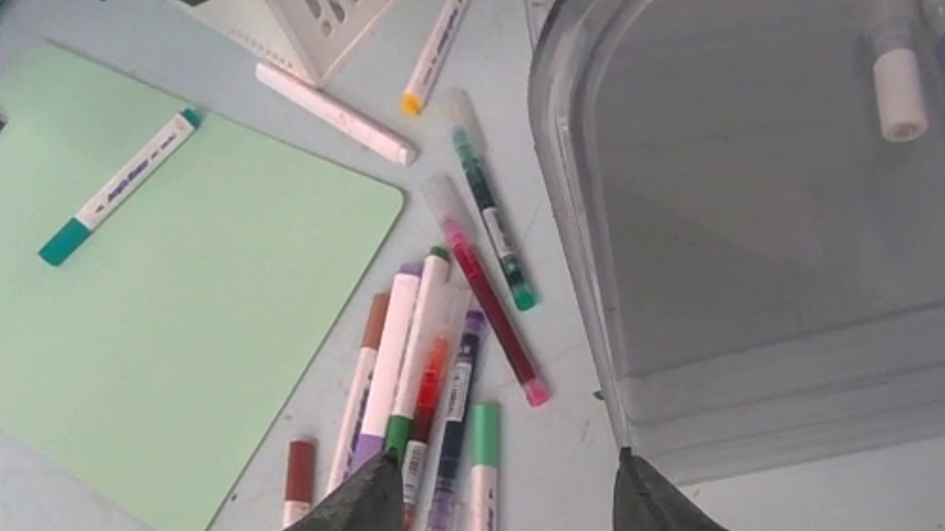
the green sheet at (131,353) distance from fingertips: 36.6 centimeters
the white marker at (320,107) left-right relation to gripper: left
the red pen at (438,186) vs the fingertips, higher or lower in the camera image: higher
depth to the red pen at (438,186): 44.6 centimeters
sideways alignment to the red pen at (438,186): left by 3.9 centimeters
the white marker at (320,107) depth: 47.1 centimeters
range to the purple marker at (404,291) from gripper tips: 28.2 centimeters
